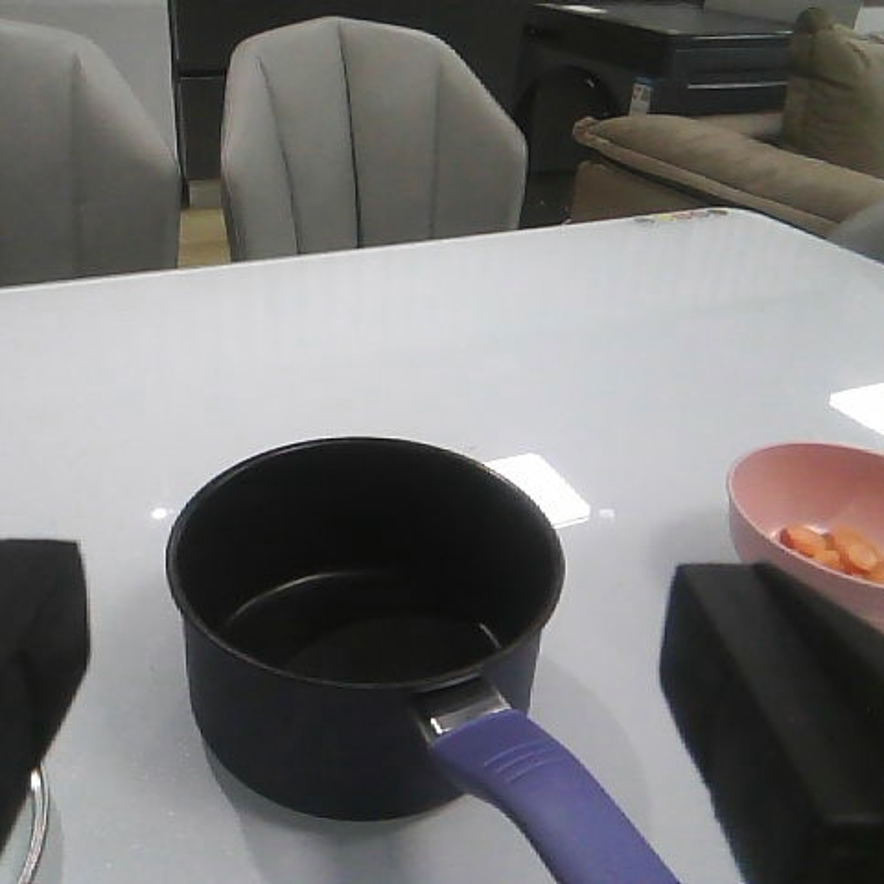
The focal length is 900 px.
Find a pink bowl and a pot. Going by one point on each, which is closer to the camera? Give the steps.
Pink bowl: pixel (800, 483), depth ~ 52.9 cm
Pot: pixel (367, 584), depth ~ 47.9 cm
Compare the depths: 47.9 < 52.9
Closer: pot
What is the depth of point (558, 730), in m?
0.408
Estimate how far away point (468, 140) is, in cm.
130.4
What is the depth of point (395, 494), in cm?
45.4
